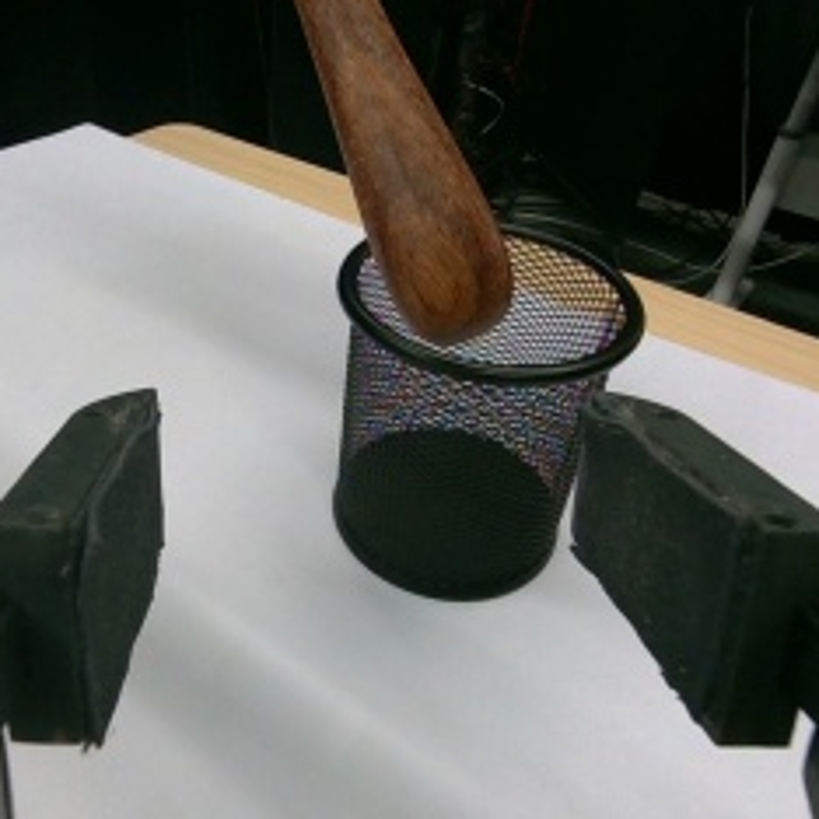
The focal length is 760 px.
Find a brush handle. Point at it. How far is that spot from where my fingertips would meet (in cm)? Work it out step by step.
Where the fingertips would meet: pixel (367, 441), depth ≈ 11.2 cm
Brush handle: pixel (418, 197), depth ≈ 16.2 cm
Ahead = object depth - fingertip depth = 16.2 - 11.2 = 5.0 cm
Right of the fingertips ≈ 1.5 cm
Down from the fingertips ≈ -4.9 cm
Straight-line distance = √(ahead² + right² + down²) = √(5.0² + 1.5² + (-4.9)²) = 7.2 cm
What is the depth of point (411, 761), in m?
0.213
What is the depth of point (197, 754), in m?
0.213
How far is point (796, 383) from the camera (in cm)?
38.8
